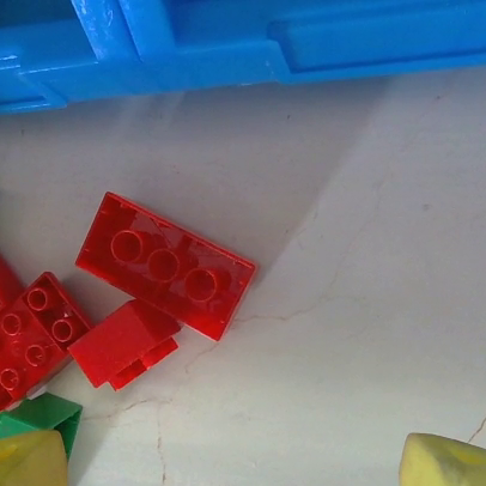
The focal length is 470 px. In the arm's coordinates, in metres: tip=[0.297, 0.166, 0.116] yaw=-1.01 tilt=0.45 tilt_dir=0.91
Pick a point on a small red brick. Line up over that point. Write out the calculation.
Small red brick: pixel (125, 345)
Where the gripper would land: (273, 358)
Error right in the image ≈ -0.052 m
Error up in the image ≈ 0.009 m
Image right, in the arm's axes = (cos(yaw), sin(yaw)) = (cos(-1.01), sin(-1.01)) = (0.532, -0.847)
Image up, in the arm's axes = (-sin(yaw), cos(yaw)) = (0.847, 0.532)
Move = error right × image right + error up × image up = -0.052 × (0.532, -0.847) + 0.009 × (0.847, 0.532) = (-0.020, 0.049) m
Target = tip + move = (0.297, 0.166) + (-0.020, 0.049) = (0.277, 0.215) m
Length of the move = √((-0.020)² + 0.049²) = 0.053 m
Lined up before the move (within 0.02 m)? 0.053 ≥ 0.02, so no
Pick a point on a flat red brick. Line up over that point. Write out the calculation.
Flat red brick: pixel (164, 263)
Where the gripper would land: (273, 358)
Error right in the image ≈ -0.039 m
Error up in the image ≈ 0.039 m
Image right, in the arm's axes = (cos(yaw), sin(yaw)) = (cos(-1.01), sin(-1.01)) = (0.532, -0.847)
Image up, in the arm's axes = (-sin(yaw), cos(yaw)) = (0.847, 0.532)
Move = error right × image right + error up × image up = -0.039 × (0.532, -0.847) + 0.039 × (0.847, 0.532) = (0.012, 0.054) m
Target = tip + move = (0.297, 0.166) + (0.012, 0.054) = (0.309, 0.220) m
Length of the move = √(0.012² + 0.054²) = 0.055 m
Lined up before the move (within 0.02 m)? 0.055 ≥ 0.02, so no
